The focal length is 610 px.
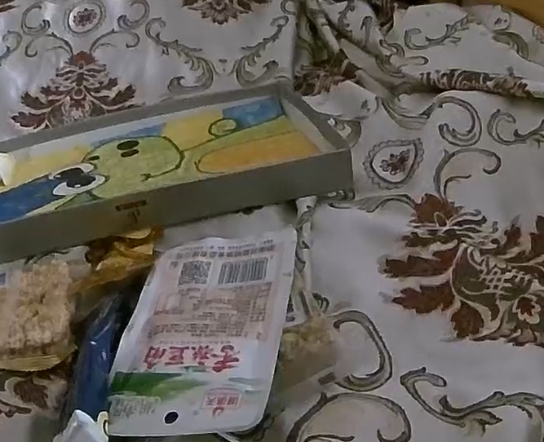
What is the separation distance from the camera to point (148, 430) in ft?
0.968

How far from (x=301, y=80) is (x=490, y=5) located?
271 mm

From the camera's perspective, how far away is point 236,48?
2.776 feet

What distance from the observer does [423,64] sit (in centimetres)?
70.5

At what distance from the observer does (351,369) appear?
340mm

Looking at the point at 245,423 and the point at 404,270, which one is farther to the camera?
the point at 404,270

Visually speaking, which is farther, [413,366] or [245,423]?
[413,366]

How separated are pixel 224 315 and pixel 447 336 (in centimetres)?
14.2

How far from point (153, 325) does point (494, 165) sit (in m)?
0.327

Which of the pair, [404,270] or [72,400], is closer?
[72,400]

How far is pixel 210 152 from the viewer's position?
2.065ft

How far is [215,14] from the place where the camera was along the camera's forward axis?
88.0 centimetres

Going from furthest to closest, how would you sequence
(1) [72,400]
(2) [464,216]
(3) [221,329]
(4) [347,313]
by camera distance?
(2) [464,216], (4) [347,313], (3) [221,329], (1) [72,400]

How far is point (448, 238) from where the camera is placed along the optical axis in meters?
0.433

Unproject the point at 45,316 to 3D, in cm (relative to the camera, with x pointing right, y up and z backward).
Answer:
(-15.0, -6.0, -38.2)

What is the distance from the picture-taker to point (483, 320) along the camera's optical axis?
1.255 feet

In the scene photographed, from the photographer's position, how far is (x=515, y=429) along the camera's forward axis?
0.267 metres

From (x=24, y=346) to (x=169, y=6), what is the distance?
26.11 inches

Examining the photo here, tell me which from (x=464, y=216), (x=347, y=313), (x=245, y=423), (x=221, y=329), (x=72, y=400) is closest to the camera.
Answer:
(x=245, y=423)

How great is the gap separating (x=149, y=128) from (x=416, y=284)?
1.358 feet

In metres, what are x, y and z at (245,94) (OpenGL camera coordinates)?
(-0.030, 0.152, -0.719)

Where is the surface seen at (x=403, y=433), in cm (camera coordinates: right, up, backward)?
(6.9, -10.8, -29.6)

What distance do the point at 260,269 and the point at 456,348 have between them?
132mm
